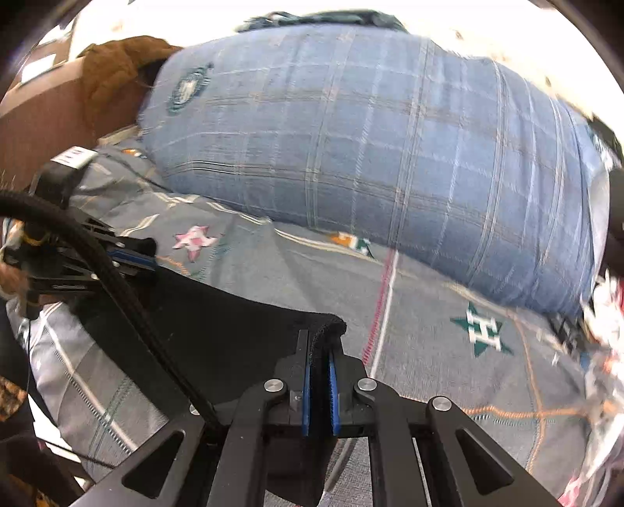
From the camera, how far is the spot at [217, 324]? Answer in millimetres.
=> 178
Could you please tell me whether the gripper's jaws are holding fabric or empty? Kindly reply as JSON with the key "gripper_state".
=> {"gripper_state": "holding fabric"}
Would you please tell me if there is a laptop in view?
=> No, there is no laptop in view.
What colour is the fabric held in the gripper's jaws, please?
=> Black
